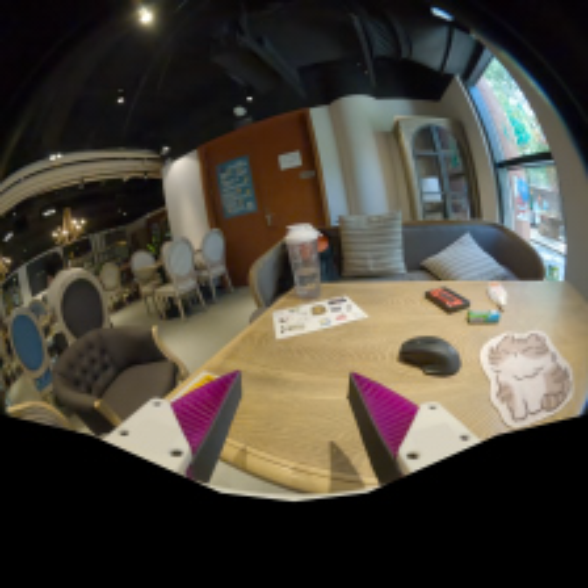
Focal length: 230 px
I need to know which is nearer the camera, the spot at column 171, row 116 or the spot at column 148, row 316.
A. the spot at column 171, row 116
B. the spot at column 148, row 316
A
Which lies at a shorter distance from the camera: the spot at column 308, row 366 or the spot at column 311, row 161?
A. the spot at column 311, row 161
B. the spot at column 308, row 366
B
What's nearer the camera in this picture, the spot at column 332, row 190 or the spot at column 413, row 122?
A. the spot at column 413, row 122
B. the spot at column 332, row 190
A
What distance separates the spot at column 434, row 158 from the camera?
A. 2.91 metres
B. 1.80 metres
B
